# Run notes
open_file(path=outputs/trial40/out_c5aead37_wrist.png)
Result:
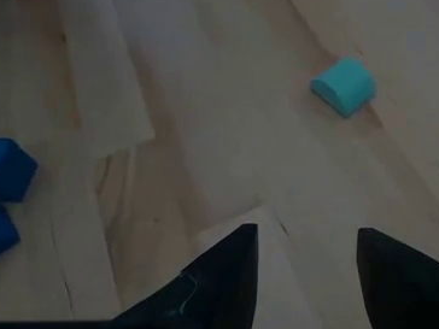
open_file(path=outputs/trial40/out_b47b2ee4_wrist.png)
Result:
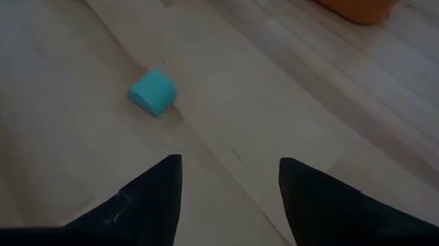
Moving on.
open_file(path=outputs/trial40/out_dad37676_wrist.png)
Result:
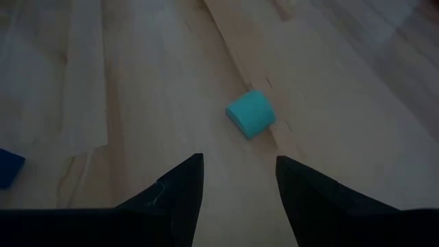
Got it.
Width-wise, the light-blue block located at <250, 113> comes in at 3.3 cm.
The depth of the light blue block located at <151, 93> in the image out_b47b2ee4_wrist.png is 25.1 cm.
